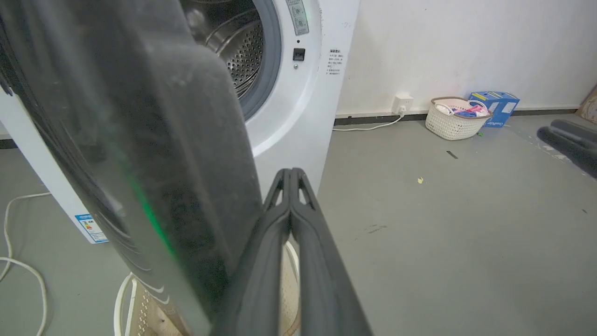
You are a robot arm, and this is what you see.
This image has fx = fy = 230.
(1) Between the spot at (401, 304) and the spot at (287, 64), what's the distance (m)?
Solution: 0.607
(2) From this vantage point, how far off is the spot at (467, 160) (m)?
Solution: 1.054
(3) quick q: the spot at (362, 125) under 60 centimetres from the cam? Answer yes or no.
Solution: no
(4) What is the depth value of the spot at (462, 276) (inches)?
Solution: 24.1
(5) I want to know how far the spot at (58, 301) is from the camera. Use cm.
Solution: 46.8
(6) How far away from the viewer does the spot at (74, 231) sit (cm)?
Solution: 60.0
